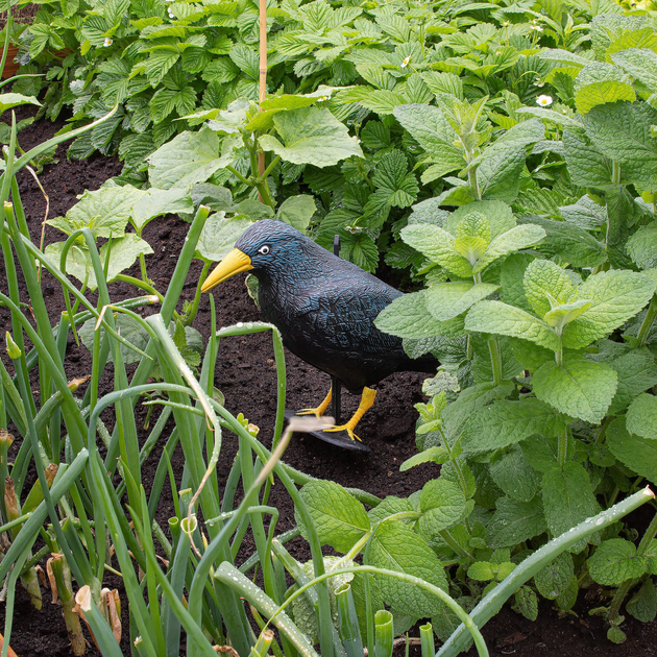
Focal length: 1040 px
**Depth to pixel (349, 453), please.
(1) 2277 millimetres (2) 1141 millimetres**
(2)

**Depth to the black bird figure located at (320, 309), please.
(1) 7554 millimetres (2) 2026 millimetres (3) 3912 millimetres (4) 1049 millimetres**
(4)

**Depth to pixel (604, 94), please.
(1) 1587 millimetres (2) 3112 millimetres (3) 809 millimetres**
(3)

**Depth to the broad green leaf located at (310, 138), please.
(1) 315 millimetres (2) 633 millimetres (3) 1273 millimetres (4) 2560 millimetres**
(3)

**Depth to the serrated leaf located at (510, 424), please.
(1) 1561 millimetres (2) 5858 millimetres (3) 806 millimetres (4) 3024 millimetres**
(3)

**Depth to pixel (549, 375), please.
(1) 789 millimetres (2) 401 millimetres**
(1)

